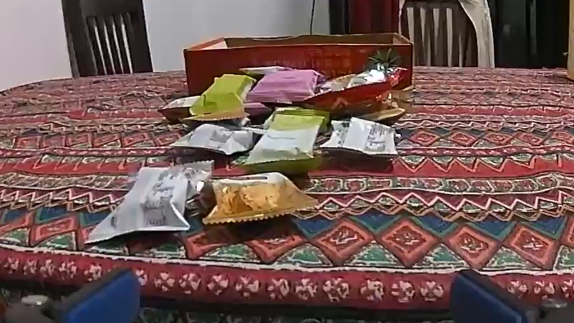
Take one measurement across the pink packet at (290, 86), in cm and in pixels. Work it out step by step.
Actual size ≈ 7.0 cm
Endpoints: (255, 86), (317, 86)
Size in the image = 317 − 255 = 62 px
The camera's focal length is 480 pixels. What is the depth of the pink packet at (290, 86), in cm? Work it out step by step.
Distance from the camera = focal length × actual size / size in the image = 480 × 7.0 / 62 = 54.2 cm
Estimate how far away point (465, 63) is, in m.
1.807
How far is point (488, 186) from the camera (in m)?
0.316
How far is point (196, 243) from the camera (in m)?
0.249
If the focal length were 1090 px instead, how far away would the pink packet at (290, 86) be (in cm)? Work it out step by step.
Distance from the camera = focal length × actual size / size in the image = 1090 × 7.0 / 62 = 123.1 cm
